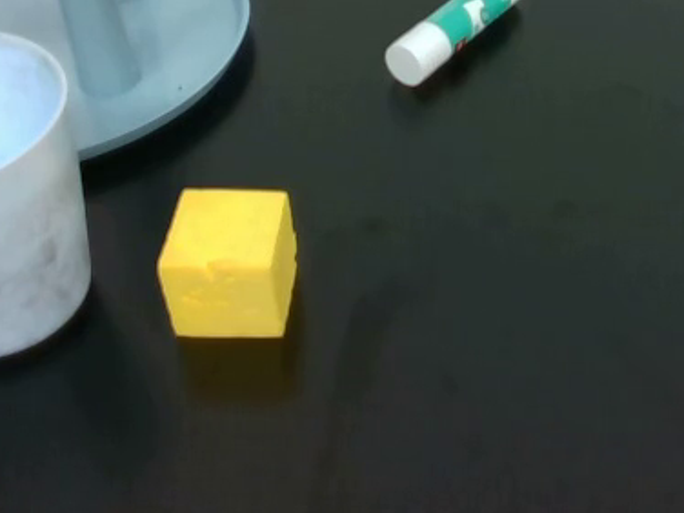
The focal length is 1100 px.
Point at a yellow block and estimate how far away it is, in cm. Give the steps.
Pixel: (230, 248)
Edge pixels: (227, 190), (227, 335)
Apparent size = 335 - 190 = 145 px
Real size ≈ 4.3 cm
Distance from the camera = focal length × real size / apparent size = 1100 × 4.3 / 145 = 32.6 cm
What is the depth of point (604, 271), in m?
0.35
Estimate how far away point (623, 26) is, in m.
0.46
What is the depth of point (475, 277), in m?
0.35
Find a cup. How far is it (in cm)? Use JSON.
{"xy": [8, 217], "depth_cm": 29.2}
